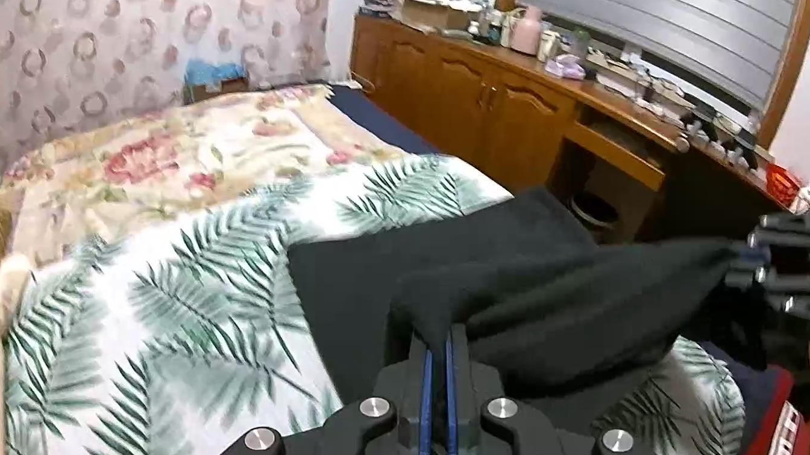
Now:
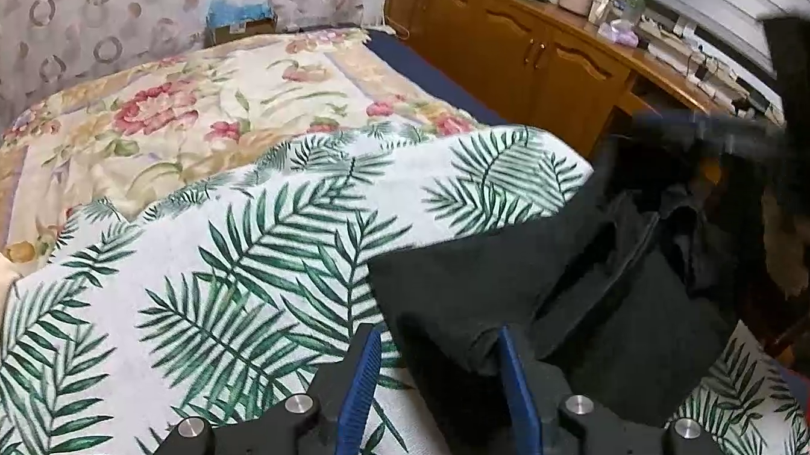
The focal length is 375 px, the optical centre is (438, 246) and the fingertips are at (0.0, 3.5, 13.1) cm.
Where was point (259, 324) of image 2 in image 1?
[212, 293]
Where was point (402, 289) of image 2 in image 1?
[303, 264]
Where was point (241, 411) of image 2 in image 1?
[192, 345]
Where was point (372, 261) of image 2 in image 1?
[289, 251]
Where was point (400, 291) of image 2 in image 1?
[301, 267]
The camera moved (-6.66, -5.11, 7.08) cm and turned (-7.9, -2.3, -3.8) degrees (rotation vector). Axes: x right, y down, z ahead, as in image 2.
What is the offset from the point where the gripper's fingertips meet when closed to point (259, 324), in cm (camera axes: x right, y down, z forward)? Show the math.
Match in image 1: (212, 293)
Lens distortion: significant, but it mostly cancels in the depth
With the camera's turn undone = (212, 293) rotated by (7.9, 2.3, 3.8) degrees = (232, 226)
Parallax in y = 226 - 324 = -98 px
Pixels from centre = 226 - 246 = -20 px
Depth = (focal length * move down - pixels from centre * move ahead) / parallax = (375 * (-5.11) - (-20) * 7.08) / (-98) = (-1916.25 - (-141.6)) / (-98) = -1774.65 / (-98) = 18.1 cm
Right of the camera ~ -9.6 cm
Down from the camera ~ 4.2 cm
From the fingertips = (right, down, depth) - fingertips = (-9.6, 4.2, 18.1) - (0.0, 3.5, 13.1) = (-9.6, 0.7, 5.0) cm
Between the fingers? no
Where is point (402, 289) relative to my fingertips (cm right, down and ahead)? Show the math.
Match in image 1: (303, 264)
Lens distortion: small
With the camera's turn undone = (303, 264) rotated by (7.9, 2.3, 3.8) degrees = (320, 204)
Parallax in y = 204 - 289 = -85 px
Pixels from centre = 204 - 246 = -42 px
Depth = (focal length * move down - pixels from centre * move ahead) / parallax = (375 * (-5.11) - (-42) * 7.08) / (-85) = (-1916.25 - (-297.36)) / (-85) = -1618.89 / (-85) = 19.0 cm
Right of the camera = (x - centre x) * depth / focal length = (402 - 438) * 19.0 / 375 = -1.8 cm
Down from the camera = (y - centre y) * depth / focal length = (289 - 246) * 19.0 / 375 = 2.2 cm
From the fingertips = (right, down, depth) - fingertips = (-1.8, 2.2, 19.0) - (0.0, 3.5, 13.1) = (-1.8, -1.3, 5.9) cm
Between the fingers? no
